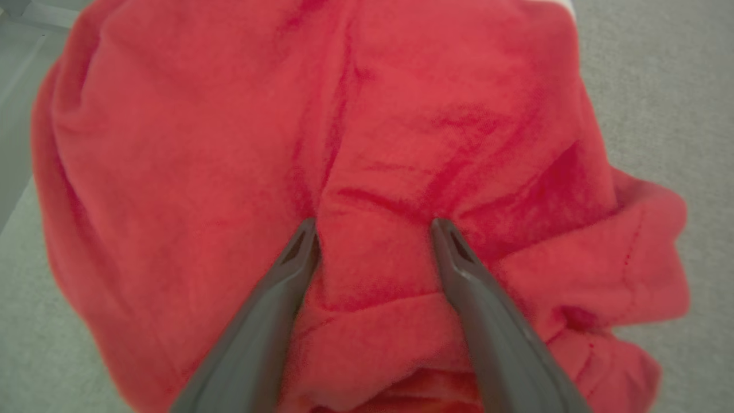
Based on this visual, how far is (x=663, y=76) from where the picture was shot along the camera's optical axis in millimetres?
110

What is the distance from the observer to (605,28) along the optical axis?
115 millimetres

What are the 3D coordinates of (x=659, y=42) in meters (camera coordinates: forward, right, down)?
(0.116, 0.133, -0.080)

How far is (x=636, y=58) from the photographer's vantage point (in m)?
0.112

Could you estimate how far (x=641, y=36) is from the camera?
0.380ft

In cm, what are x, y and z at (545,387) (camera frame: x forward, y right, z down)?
(5.4, 3.6, 3.4)

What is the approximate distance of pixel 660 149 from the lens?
3.92 inches

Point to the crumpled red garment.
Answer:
(200, 144)

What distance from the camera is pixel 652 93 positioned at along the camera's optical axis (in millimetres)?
107

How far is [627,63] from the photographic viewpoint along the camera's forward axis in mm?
110

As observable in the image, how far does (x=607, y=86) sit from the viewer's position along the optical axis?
106mm
